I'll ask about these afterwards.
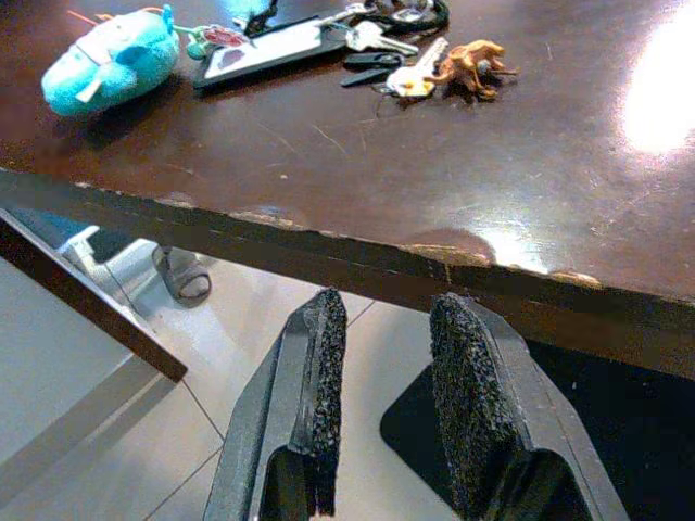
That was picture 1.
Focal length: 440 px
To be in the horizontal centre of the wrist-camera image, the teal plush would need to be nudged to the right.
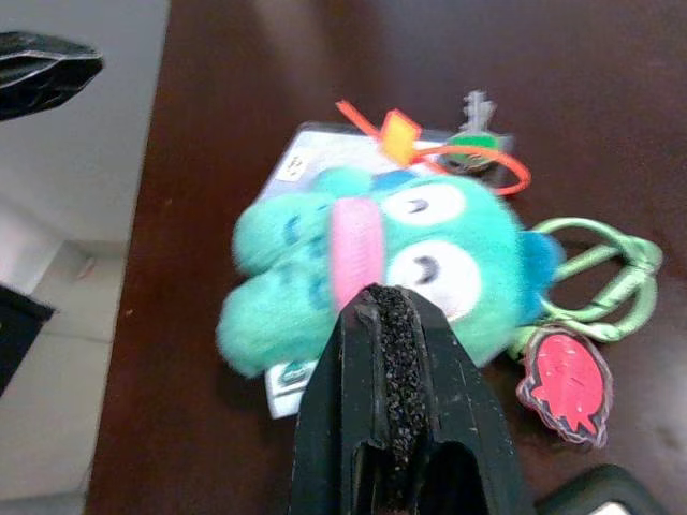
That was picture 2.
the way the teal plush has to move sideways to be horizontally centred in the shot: left.
